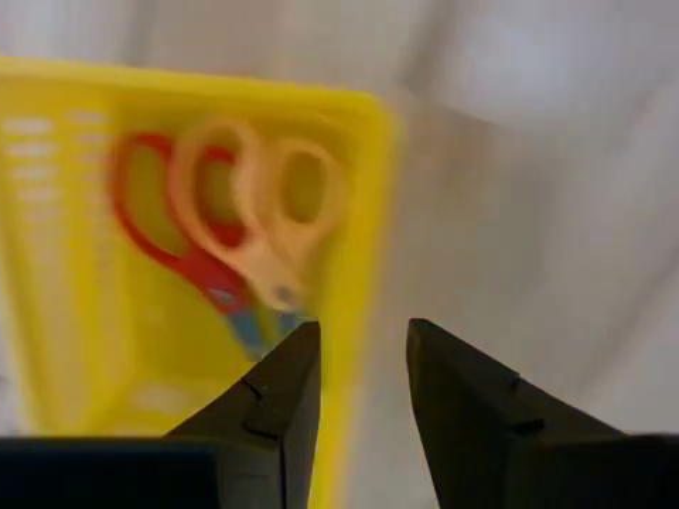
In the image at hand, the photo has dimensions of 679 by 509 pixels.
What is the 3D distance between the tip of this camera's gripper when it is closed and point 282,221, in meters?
0.074

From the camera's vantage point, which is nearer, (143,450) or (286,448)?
(143,450)

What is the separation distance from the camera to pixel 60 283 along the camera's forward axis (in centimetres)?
16.6

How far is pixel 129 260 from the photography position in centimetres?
18.7

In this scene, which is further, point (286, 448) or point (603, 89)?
point (603, 89)

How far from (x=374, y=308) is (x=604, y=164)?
100 mm

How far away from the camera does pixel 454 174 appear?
16.9 centimetres

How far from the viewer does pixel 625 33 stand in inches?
5.81

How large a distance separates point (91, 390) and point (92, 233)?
7.1 cm

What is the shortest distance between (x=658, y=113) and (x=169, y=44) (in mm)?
169

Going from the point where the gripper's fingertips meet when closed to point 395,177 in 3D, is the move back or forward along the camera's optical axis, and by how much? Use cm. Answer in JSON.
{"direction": "forward", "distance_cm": 6.2}

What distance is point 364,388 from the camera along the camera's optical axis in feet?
0.687

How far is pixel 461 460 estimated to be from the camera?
0.075 m

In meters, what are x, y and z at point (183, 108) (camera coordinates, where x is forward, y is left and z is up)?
(0.158, 0.055, 0.051)

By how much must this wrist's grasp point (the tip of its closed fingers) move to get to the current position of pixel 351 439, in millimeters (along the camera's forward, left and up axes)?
(111, 0, -69)

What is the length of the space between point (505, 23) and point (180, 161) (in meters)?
0.119

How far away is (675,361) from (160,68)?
0.231m

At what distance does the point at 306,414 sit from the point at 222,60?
5.26 inches

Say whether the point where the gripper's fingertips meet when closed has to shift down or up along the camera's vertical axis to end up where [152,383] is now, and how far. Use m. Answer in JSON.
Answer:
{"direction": "down", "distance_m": 0.041}

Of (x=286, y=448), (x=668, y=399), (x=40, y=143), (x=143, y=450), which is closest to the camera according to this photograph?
(x=143, y=450)

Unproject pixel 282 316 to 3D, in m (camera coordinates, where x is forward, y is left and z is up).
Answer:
(0.186, 0.024, -0.025)

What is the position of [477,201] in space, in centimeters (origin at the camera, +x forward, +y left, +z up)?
(17.2, -5.1, 2.0)

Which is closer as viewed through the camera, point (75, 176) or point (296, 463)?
point (296, 463)

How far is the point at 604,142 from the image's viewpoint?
16.0cm

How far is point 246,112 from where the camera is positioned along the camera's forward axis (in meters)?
0.156

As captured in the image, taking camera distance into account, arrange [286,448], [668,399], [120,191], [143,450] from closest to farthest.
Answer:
[143,450], [286,448], [120,191], [668,399]

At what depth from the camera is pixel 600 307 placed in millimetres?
183
